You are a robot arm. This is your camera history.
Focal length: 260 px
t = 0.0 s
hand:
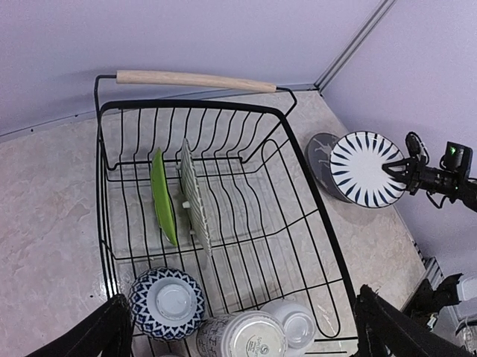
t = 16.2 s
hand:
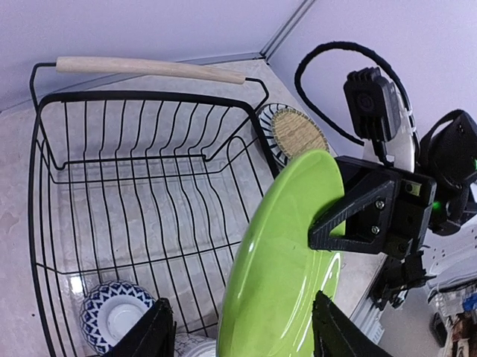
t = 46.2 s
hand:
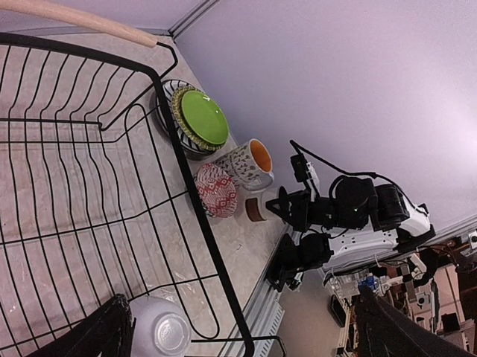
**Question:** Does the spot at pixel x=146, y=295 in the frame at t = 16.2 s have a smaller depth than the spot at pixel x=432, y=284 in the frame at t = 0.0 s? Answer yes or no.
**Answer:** Yes

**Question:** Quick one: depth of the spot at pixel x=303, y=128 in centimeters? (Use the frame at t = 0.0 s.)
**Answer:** 70.6 cm

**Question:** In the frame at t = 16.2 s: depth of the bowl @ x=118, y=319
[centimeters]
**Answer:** 25.0 cm

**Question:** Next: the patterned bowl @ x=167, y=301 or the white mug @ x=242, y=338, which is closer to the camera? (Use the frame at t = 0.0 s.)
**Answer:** The white mug

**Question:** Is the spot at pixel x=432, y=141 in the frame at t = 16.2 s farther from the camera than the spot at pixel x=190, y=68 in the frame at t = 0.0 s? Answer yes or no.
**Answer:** No

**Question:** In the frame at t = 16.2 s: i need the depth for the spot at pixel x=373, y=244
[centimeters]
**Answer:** 17.7 cm

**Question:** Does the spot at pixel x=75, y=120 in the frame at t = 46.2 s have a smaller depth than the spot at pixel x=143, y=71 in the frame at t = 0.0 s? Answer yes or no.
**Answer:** No

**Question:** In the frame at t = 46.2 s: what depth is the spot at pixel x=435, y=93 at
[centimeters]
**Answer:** 55.8 cm

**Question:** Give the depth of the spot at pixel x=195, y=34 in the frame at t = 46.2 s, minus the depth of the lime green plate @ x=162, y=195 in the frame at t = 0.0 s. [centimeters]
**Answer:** 44.6 cm

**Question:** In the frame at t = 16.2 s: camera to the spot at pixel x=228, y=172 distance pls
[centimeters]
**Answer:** 51.9 cm

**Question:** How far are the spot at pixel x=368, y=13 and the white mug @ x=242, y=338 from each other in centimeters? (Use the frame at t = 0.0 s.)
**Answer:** 86.2 cm

